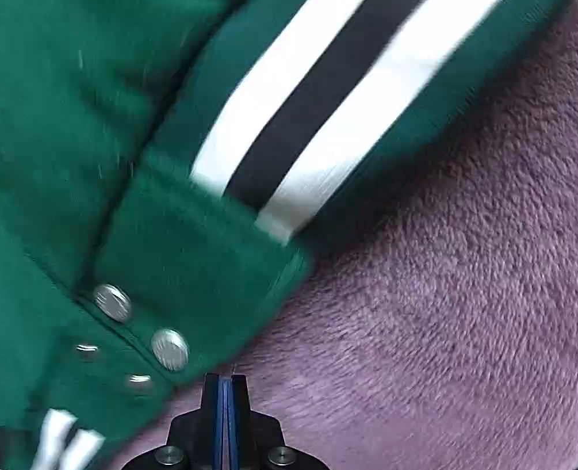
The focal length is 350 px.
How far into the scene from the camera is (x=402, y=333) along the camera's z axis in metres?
0.102

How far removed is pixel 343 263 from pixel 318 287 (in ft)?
0.035

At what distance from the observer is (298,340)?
110mm

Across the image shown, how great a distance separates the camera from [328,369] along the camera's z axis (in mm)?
111

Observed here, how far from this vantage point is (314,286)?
4.12 inches

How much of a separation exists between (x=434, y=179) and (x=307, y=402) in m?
0.085

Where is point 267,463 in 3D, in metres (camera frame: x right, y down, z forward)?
(-0.003, 0.049, 0.065)

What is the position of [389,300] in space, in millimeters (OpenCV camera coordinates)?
(30, 18, 101)

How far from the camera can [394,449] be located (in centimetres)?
11.4

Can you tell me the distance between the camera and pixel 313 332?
10.8 centimetres

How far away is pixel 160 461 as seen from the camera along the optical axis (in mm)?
62

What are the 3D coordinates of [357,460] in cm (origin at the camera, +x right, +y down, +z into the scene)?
(3.1, 8.6, 11.8)

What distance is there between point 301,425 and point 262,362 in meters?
0.031

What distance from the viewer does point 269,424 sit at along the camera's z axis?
8.3 cm

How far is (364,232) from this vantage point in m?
0.097
